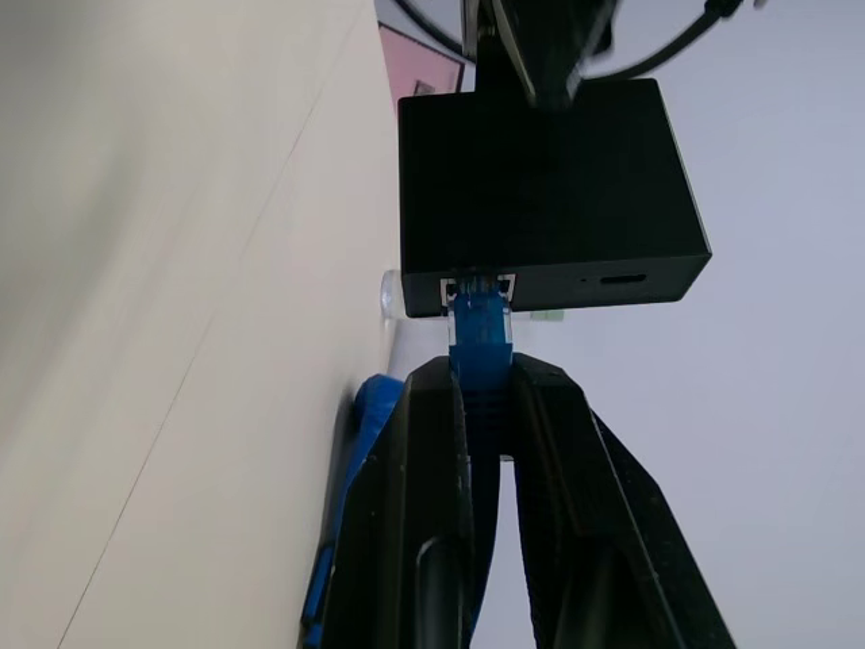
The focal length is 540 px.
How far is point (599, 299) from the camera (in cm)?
10.8
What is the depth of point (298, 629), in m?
0.425
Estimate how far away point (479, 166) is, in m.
0.105
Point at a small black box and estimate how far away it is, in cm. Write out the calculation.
Pixel: (572, 202)
Opposite edges: (400, 206), (689, 188)
Apparent size = sqrt((689 - 400)^2 + (206 - 188)^2) = 290 px
Actual size ≈ 5.6 cm
Distance = focal length * actual size / apparent size = 540 * 5.6 / 290 = 10.4 cm
